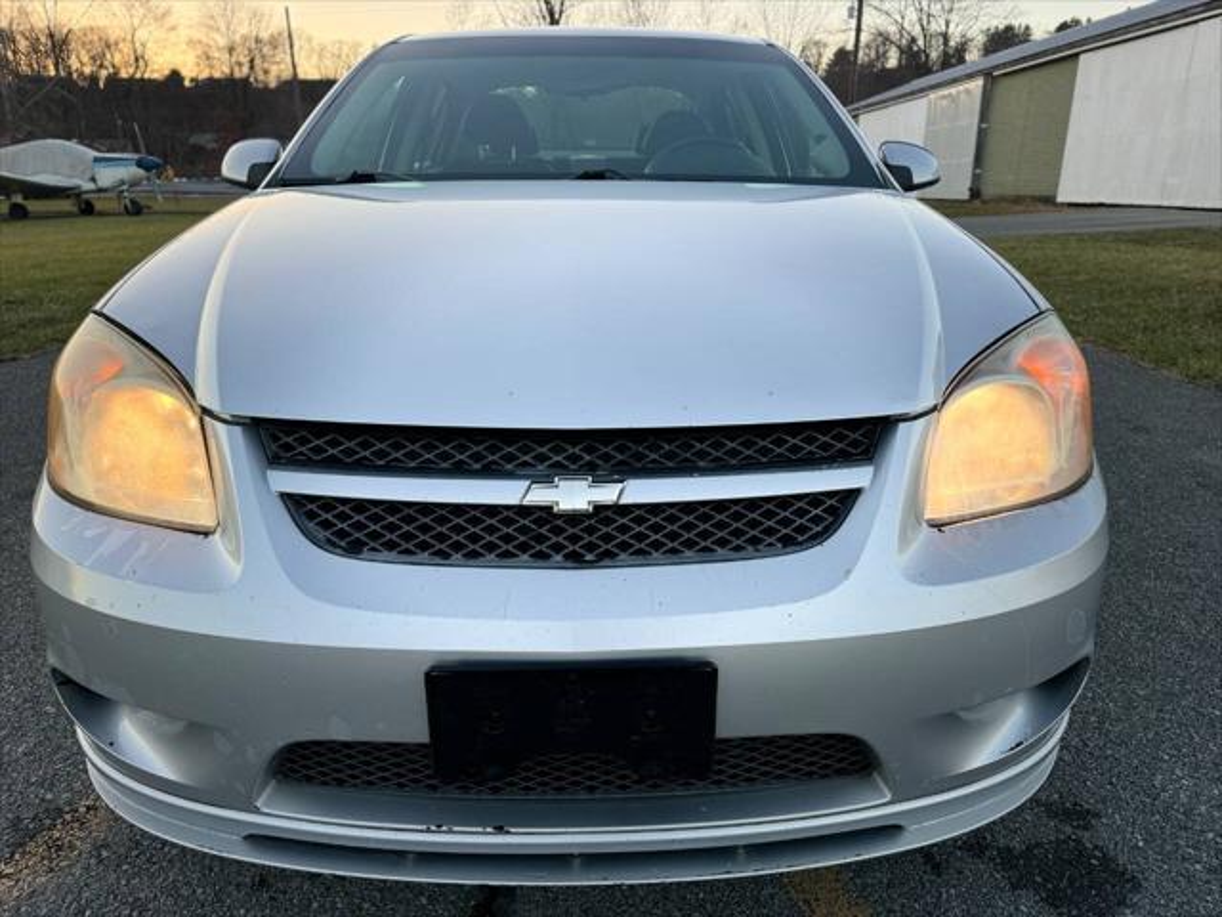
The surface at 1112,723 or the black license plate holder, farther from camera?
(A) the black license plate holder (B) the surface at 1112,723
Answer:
B
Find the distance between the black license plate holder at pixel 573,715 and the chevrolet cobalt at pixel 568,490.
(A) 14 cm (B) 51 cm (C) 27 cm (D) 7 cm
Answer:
C
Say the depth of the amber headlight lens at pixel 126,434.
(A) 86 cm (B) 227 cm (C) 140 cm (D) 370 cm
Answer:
C
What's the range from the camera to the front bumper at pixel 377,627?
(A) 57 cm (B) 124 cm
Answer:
B
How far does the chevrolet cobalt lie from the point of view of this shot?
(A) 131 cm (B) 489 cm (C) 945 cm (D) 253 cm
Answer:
A
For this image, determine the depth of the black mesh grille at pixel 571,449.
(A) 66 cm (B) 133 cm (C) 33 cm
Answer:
B
